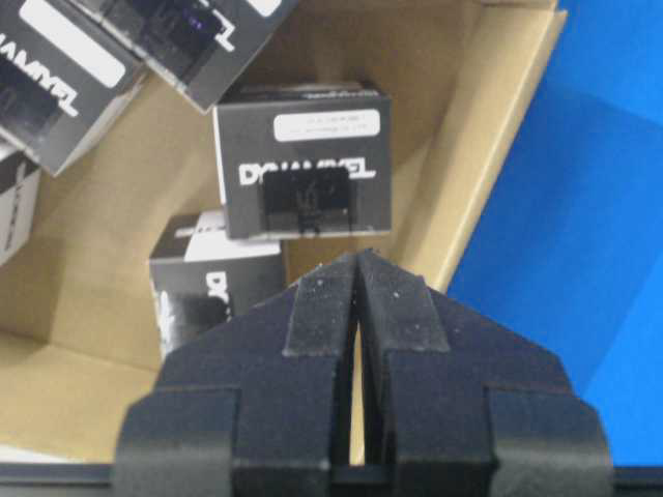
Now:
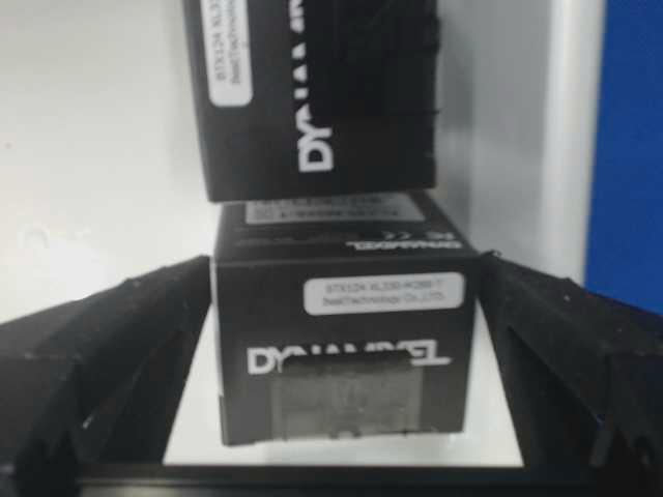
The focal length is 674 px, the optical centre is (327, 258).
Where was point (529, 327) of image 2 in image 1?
on the gripper
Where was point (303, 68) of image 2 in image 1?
out of view
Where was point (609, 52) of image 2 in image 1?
out of view
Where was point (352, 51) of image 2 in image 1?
out of view
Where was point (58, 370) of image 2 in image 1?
on the gripper
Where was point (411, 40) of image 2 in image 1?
out of view
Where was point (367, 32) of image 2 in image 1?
out of view
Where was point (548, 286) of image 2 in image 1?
on the gripper
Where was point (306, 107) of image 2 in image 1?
out of view
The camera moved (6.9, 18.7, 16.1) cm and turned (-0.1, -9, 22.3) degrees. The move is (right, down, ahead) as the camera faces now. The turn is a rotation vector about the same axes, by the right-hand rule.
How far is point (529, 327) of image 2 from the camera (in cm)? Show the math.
Same point in image 1: it moves with the camera, so can't triangulate
Estimated depth ≈ 12.1 cm
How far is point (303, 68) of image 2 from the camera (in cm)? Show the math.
Same point in image 1: out of view, so can't triangulate
Estimated depth ≈ 13.4 cm
